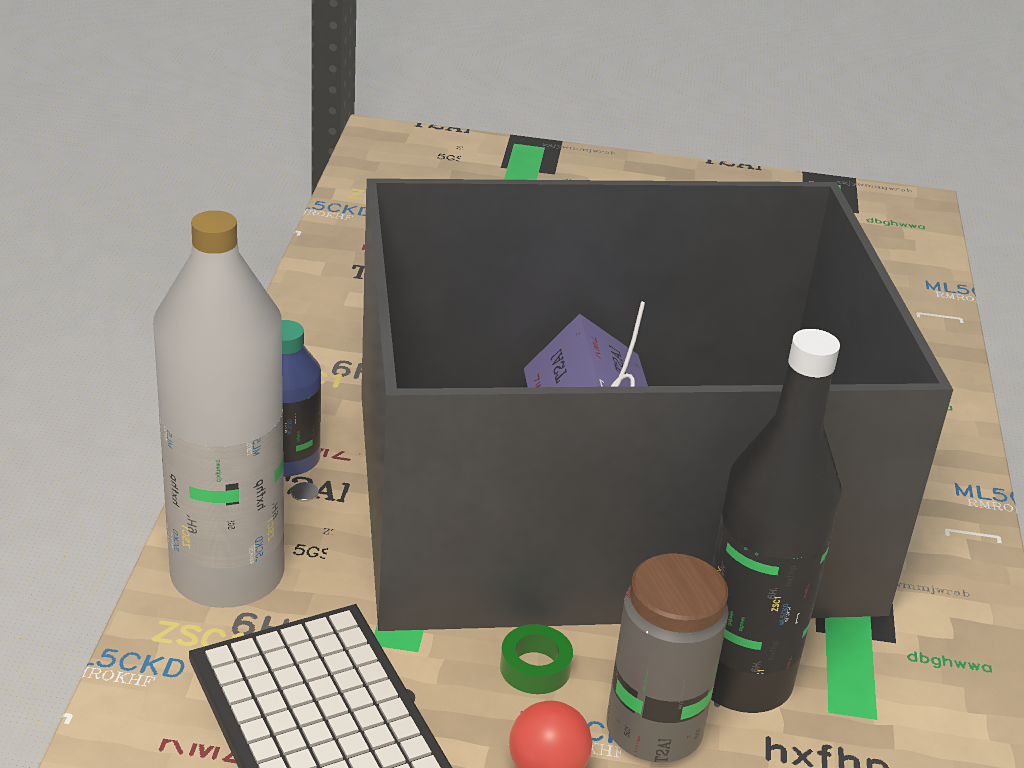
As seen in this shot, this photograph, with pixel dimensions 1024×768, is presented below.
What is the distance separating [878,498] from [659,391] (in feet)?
0.668

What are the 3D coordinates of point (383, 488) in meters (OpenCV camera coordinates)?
(-0.090, 0.073, 1.145)

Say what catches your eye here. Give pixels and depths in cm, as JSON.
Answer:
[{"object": "ball", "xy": [550, 737], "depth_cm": 108.5}]

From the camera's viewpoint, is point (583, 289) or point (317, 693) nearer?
point (317, 693)

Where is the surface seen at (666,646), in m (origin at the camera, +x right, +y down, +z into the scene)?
(0.101, 0.172, 1.070)

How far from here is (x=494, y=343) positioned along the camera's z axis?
4.729 ft

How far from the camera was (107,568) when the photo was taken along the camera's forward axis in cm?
255.5

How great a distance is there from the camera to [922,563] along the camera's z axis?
1.335 meters

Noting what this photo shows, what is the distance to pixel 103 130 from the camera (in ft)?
12.212

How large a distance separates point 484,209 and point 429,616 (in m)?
0.350

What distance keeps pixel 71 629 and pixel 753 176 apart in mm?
1256

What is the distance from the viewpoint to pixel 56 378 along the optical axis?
2.947 m

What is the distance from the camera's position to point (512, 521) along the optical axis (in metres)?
1.177

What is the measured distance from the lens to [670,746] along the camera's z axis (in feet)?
3.693

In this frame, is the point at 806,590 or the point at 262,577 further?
the point at 262,577

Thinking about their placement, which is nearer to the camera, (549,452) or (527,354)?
(549,452)

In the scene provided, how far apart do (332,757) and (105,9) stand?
351.8 cm

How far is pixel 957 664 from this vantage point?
124.3 cm
